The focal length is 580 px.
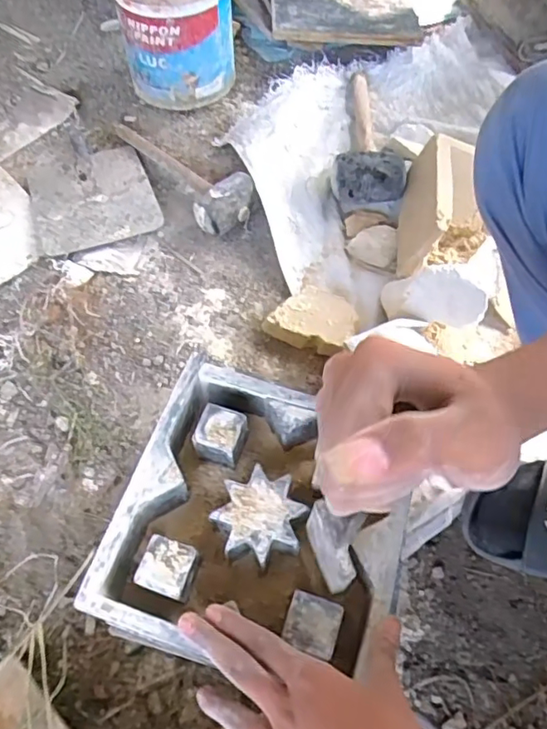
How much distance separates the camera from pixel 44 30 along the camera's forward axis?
1001 millimetres

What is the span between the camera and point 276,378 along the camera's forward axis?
0.70 meters

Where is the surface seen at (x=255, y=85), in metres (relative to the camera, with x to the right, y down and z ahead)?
(-0.030, -0.464, 0.926)

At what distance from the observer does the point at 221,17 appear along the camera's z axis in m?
0.80

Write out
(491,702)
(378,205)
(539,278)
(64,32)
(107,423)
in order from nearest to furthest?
(539,278) → (491,702) → (107,423) → (378,205) → (64,32)

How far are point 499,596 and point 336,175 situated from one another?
0.55 meters

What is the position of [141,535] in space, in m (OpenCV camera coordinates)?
(-0.115, 0.147, 0.511)

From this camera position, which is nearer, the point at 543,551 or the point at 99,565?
the point at 99,565

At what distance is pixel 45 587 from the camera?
583 millimetres

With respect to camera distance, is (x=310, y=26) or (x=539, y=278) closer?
(x=539, y=278)

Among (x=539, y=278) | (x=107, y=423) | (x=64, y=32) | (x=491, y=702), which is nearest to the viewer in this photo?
(x=539, y=278)

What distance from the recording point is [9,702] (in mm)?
511

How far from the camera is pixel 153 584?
0.46 metres

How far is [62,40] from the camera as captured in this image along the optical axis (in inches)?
38.90

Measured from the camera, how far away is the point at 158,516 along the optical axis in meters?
0.52

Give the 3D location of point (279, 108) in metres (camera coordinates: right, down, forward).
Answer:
(0.009, -0.383, 0.833)

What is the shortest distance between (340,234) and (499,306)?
0.766ft

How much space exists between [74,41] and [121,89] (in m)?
0.16

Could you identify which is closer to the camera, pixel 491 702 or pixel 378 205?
pixel 491 702

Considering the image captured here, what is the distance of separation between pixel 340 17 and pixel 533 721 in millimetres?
975

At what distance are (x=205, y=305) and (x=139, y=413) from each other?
0.17 meters

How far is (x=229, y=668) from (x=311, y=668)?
0.195 ft

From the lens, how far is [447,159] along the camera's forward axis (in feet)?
2.38
